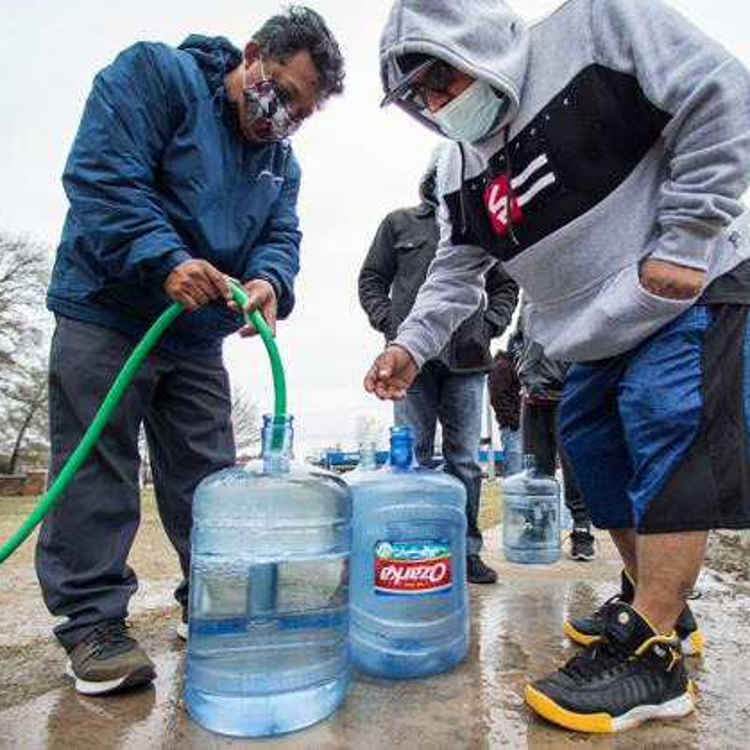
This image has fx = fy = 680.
The width of the large blue water jug @ column 267, row 595 is 0.264 meters.
The patterned face mask @ column 267, row 111 lies at roughly 1.360 meters from the camera.
The object referred to as the large blue water jug @ column 267, row 595 is roughly 0.547 meters long.
The large blue water jug @ column 267, row 595 and the patterned face mask @ column 267, row 111 sit about 0.929 meters from each other.
When the white face mask @ column 469, row 113 and the black and yellow sneaker @ column 616, row 679 are compared by camera distance, the farther is the white face mask.
